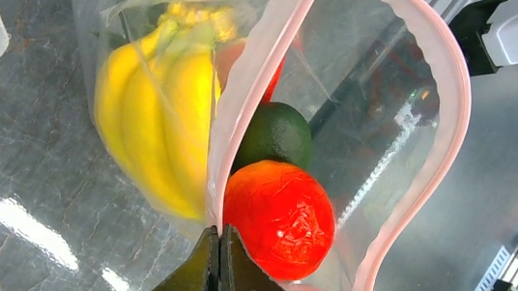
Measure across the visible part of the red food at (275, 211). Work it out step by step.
True size ≈ 7.1 cm
Opposite edges: (236, 172), (323, 258)
Size in pixels = √((323 − 236)² + (258 − 172)²) = 122 px
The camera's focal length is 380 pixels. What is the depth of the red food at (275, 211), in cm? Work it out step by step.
Depth = focal length × true size ÷ size in pixels = 380 × 7.1 ÷ 122 = 22.1 cm
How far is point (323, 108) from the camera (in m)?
0.52
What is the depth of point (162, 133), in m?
0.23
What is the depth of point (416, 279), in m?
0.63
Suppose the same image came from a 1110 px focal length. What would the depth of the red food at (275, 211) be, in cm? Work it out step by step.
Depth = focal length × true size ÷ size in pixels = 1110 × 7.1 ÷ 122 = 64.6 cm
